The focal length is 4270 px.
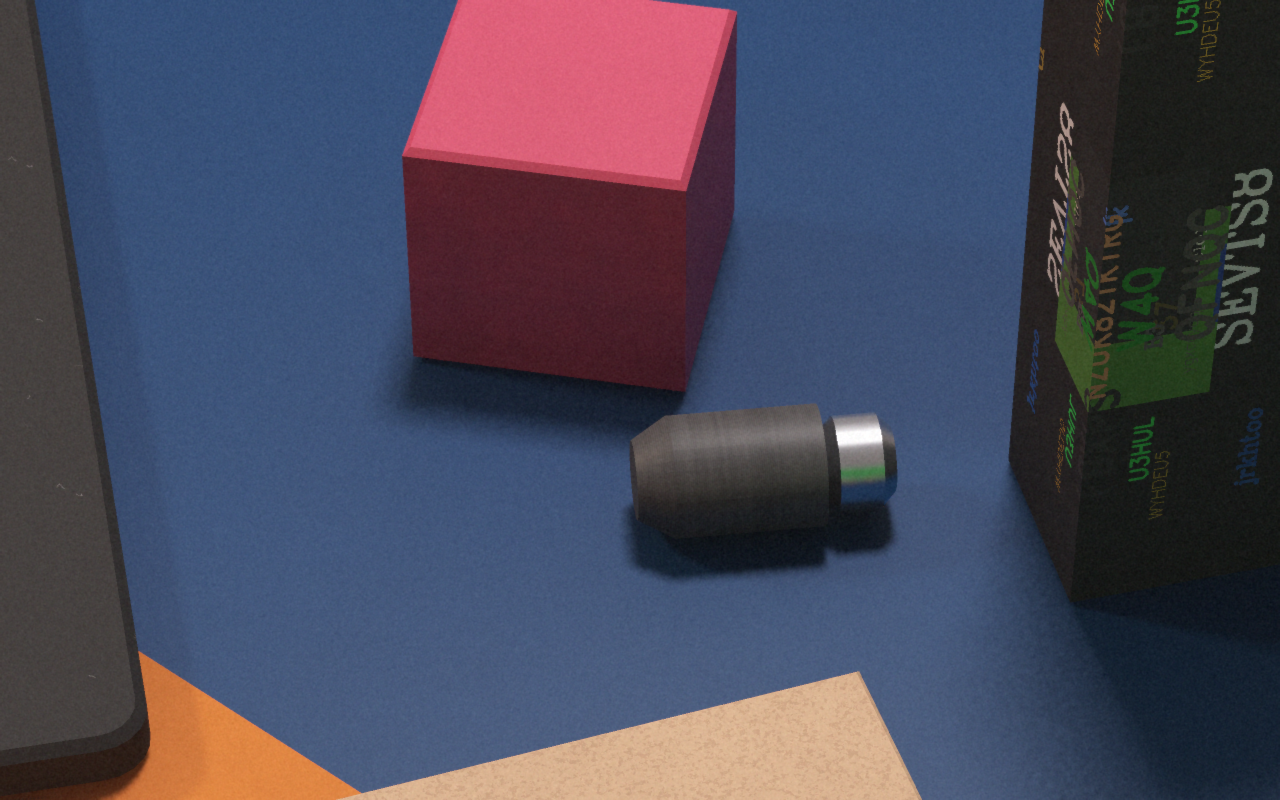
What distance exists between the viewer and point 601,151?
82.2 cm

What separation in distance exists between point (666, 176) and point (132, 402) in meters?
0.12

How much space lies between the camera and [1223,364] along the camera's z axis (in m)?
0.78

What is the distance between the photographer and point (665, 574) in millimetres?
818

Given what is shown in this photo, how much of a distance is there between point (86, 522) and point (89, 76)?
14.9 centimetres

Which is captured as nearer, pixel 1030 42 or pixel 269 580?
pixel 269 580

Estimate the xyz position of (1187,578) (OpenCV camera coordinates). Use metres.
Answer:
(0.104, 0.034, 0.815)

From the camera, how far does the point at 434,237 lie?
0.84 meters

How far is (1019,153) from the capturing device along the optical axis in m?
0.91

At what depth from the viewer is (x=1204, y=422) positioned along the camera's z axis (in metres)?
0.79

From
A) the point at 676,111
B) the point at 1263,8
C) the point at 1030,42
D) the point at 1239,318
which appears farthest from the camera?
the point at 1030,42

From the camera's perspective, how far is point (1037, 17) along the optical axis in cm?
94.0

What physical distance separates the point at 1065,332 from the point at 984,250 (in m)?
0.10

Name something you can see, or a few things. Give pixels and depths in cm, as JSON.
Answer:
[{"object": "plug", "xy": [759, 469], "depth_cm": 81.0}]

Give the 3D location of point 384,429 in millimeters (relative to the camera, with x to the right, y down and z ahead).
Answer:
(-51, 6, 847)

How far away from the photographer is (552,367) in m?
0.85

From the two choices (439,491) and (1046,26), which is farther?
(439,491)

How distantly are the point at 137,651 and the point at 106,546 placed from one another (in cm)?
2.7
